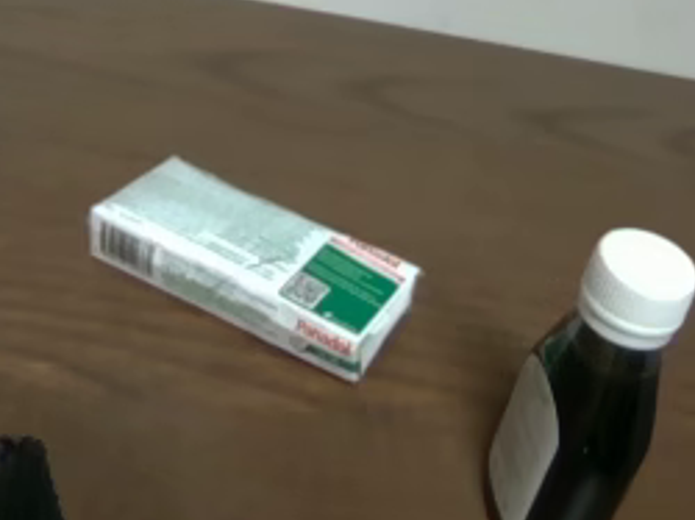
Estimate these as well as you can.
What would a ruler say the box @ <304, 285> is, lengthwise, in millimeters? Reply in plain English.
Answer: It's about 122 mm long.
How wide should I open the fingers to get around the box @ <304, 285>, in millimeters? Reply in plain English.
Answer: Approximately 49 mm.
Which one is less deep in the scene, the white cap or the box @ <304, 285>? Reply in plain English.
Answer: The closer one is the white cap.
